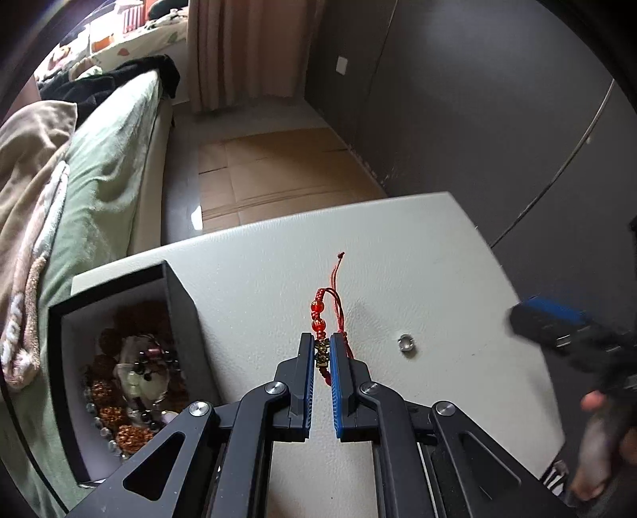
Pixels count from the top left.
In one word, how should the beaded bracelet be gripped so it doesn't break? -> Gently
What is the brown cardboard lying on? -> The cardboard is lying on the floor.
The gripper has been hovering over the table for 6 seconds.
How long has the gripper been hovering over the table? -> 6 seconds
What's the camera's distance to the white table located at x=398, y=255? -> 21.2 cm.
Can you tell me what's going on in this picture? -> A two-jawed gripper reaches toward a red beaded bracelet on a white table, with an open dark box of beaded jewelry to the left and a bed behind it.
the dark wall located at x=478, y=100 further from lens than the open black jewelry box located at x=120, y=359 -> Yes.
